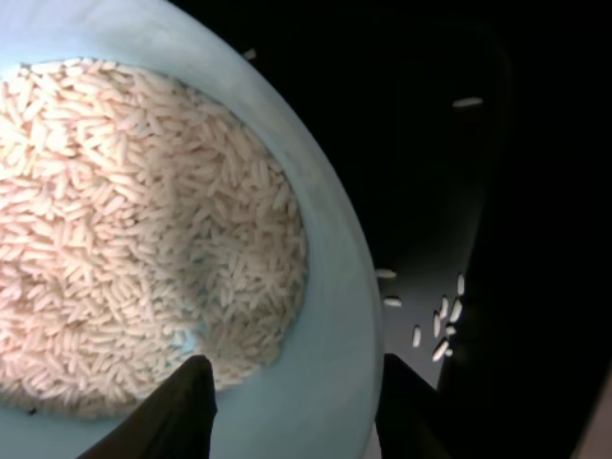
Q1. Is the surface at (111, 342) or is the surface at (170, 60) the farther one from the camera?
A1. The surface at (111, 342)

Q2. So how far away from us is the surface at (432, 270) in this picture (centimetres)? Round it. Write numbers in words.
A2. Eleven centimetres

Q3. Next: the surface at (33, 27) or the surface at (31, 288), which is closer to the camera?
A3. The surface at (33, 27)

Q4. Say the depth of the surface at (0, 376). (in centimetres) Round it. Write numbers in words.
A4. Ten centimetres

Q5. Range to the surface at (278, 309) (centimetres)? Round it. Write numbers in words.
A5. Eleven centimetres

